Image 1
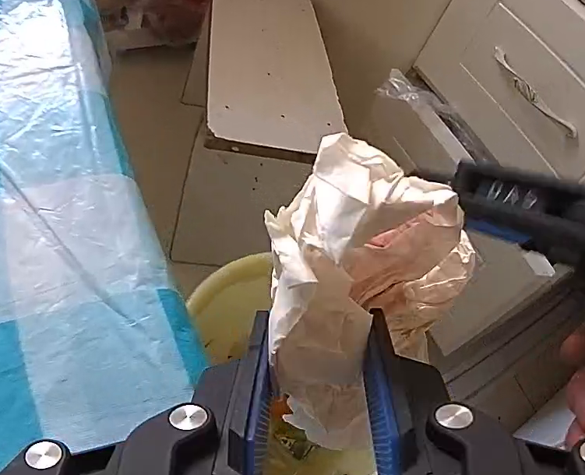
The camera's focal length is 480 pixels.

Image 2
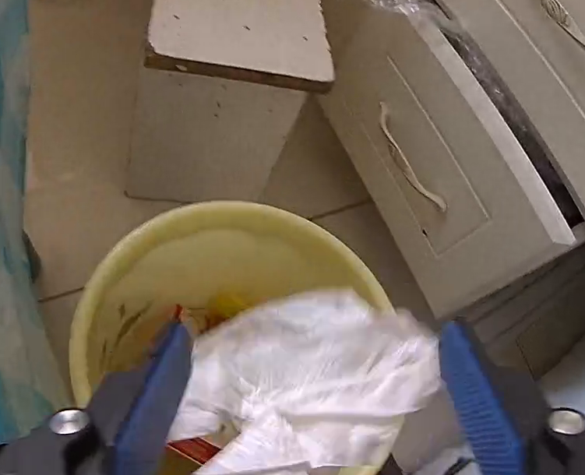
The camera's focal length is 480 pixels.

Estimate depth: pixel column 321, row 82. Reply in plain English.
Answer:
About 406 millimetres.
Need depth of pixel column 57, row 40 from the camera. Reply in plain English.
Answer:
Depth: 637 millimetres.
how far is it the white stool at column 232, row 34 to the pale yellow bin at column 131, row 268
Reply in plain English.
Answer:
221 millimetres or so.
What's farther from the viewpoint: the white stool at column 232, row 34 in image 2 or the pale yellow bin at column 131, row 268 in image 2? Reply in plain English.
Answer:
It's the white stool.
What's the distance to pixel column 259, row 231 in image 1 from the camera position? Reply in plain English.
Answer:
Pixel column 259, row 231 in image 1 sits about 651 millimetres away.
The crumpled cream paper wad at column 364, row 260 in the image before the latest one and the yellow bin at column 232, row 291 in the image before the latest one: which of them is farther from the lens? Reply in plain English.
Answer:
The yellow bin, by depth.
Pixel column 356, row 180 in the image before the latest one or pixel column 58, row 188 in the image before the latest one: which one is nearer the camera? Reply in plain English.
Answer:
The nearer one is pixel column 356, row 180 in the image before the latest one.
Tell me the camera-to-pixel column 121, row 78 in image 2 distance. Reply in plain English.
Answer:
It's about 648 millimetres away.
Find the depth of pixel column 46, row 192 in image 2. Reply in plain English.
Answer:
Looks like 547 millimetres.
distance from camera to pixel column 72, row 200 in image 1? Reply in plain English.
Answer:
185 millimetres, roughly.
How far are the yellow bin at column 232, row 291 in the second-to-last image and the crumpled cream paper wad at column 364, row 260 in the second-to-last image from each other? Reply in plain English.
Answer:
Around 333 millimetres.
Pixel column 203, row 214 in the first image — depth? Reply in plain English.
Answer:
About 606 millimetres from the camera.
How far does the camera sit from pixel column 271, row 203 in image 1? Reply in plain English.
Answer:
Somewhere near 611 millimetres.
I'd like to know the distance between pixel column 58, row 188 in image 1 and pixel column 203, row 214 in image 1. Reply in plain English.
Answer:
Straight line: 421 millimetres.
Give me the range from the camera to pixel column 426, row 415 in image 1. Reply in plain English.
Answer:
81 millimetres.
